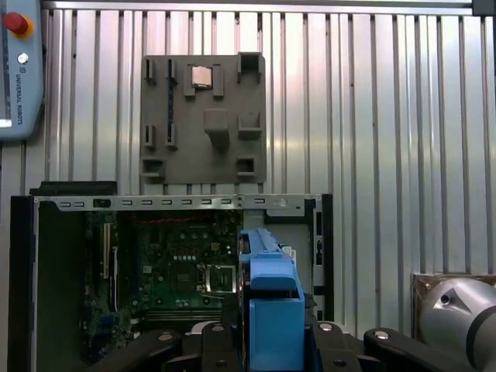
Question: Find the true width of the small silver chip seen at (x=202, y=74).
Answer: 3.2 cm

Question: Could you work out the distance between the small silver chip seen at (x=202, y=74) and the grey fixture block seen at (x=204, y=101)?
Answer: 4.4 cm

